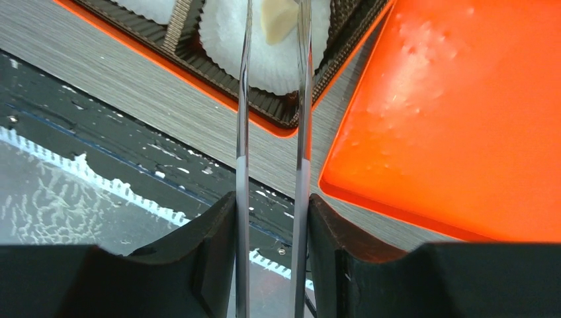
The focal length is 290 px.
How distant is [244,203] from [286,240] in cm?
23.9

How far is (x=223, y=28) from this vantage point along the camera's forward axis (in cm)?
21.8

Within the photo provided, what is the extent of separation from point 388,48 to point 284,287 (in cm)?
34.4

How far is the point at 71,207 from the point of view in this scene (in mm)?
407

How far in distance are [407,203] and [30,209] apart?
0.527m

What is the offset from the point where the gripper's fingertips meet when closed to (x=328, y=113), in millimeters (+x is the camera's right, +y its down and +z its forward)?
(48, -61, 102)

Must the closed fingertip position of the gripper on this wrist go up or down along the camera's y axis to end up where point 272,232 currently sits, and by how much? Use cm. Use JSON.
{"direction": "down", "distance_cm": 6.9}

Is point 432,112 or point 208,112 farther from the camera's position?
point 208,112

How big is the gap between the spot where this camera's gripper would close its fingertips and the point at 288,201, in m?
0.176

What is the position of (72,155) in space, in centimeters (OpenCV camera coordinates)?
(-24.9, -0.9, 34.5)

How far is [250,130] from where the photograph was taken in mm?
279

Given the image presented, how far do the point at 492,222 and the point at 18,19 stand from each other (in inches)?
19.33

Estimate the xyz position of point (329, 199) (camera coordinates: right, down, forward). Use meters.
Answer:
(0.056, 0.039, 0.308)

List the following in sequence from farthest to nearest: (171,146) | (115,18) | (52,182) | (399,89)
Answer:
(52,182)
(171,146)
(399,89)
(115,18)

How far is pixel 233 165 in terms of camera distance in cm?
30.8

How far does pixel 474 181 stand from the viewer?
259 millimetres

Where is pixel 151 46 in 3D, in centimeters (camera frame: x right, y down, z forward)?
(-8.7, -8.0, 19.7)

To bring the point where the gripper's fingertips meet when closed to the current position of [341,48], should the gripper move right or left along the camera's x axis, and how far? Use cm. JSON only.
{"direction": "right", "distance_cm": 4.5}

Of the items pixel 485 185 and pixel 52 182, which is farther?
pixel 52 182

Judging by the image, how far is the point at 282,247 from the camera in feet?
1.189

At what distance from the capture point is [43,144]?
1.129ft

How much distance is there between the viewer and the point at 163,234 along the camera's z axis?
40.3 centimetres

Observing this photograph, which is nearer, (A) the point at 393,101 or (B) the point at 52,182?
(A) the point at 393,101

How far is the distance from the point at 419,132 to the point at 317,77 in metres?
0.105

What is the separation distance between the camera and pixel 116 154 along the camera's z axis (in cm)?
33.2

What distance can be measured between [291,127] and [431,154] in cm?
13.2

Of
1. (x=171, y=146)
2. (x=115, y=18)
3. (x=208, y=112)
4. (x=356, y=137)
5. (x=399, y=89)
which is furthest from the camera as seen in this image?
(x=171, y=146)
